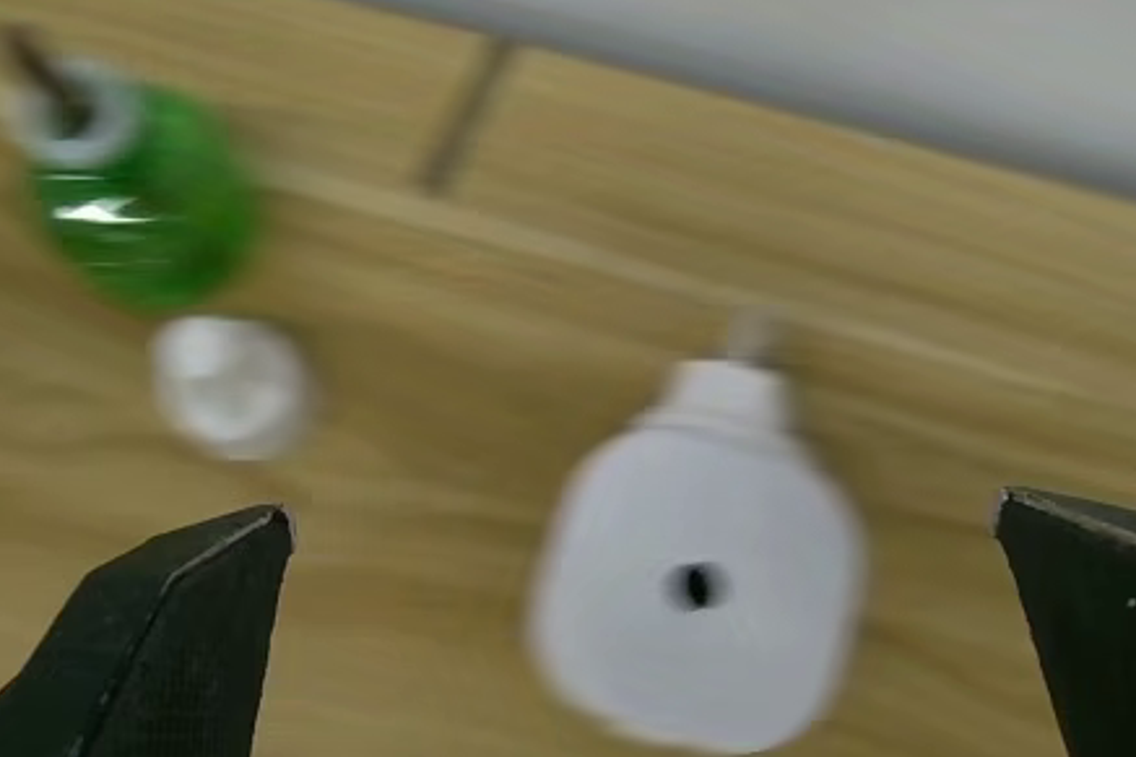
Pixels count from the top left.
From the camera's view, relative to the white mosquito repellent heater, the green bottle is on the left.
In image terms, the vertical direction the white mosquito repellent heater must move to reach the green bottle is up.
